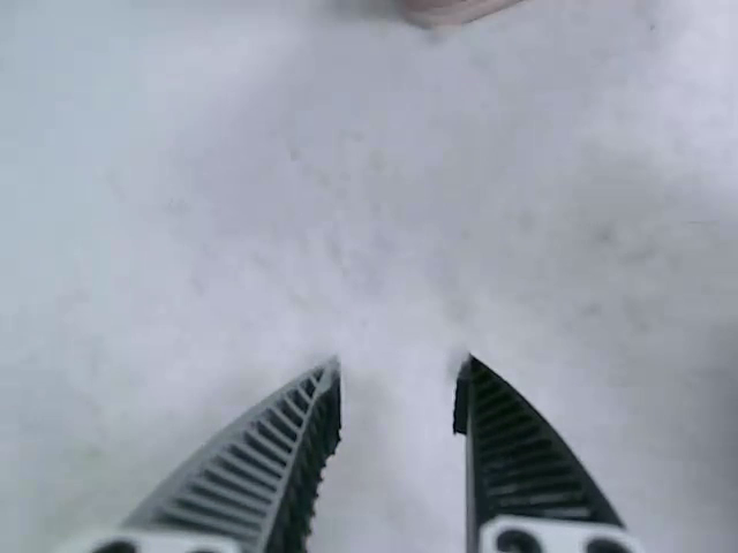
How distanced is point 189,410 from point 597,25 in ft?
0.68

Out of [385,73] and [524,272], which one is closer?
[524,272]

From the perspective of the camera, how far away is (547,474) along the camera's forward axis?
0.293 feet

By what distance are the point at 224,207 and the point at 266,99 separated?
52mm

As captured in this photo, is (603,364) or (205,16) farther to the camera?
(205,16)

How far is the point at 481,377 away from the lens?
11.9cm

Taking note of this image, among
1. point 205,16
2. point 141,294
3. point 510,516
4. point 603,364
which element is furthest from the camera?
point 205,16

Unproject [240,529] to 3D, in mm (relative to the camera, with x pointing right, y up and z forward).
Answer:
(-20, -39, 81)

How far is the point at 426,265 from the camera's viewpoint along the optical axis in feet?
0.58

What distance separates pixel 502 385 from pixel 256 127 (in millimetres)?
149

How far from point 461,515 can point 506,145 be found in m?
0.12

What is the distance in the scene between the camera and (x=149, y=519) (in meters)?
0.08

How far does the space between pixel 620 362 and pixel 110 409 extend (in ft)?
0.54

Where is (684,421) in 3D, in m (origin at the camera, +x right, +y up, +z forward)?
(0.088, -0.041, 0.147)

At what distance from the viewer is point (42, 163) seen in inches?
8.75

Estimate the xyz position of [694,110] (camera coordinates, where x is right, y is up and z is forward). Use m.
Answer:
(0.115, 0.059, 0.184)

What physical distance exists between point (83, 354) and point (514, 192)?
6.35 inches

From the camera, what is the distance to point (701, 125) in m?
0.18

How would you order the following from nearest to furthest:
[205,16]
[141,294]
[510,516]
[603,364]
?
[510,516]
[603,364]
[141,294]
[205,16]

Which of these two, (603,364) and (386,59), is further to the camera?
(386,59)

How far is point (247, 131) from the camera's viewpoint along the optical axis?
0.21 meters

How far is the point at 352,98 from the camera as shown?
21.0 centimetres

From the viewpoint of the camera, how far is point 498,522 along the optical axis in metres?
0.08
